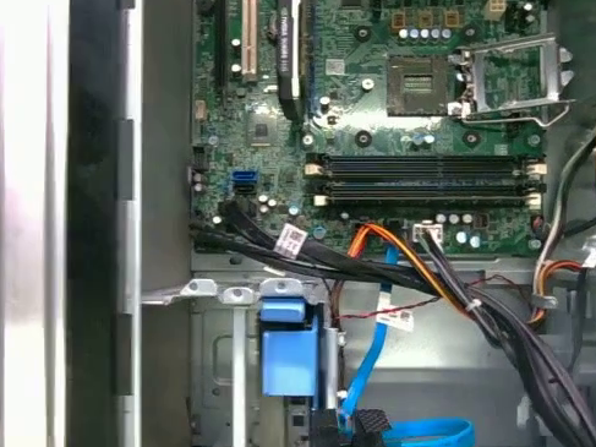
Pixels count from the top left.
Of the blue bracket @ (x=289, y=360) and the point at (x=476, y=212), the lower depth value goes to the blue bracket @ (x=289, y=360).
The camera sees the point at (x=186, y=30) at a depth of 13.4 inches.
The real-world distance between the point at (x=66, y=430) and the blue bracket @ (x=289, y=360) is approximately 3.5 inches.
The point at (x=298, y=388) appears at a camera distance of 7.7 inches.
The estimated depth of the point at (x=66, y=430) from the camera is 7.3 inches.
The depth of the point at (x=304, y=178) is 13.5 inches.
From the viewpoint of this photo, the point at (x=198, y=39) is 14.0 inches away.
From the lens, the point at (x=201, y=189) is about 13.4 inches away.
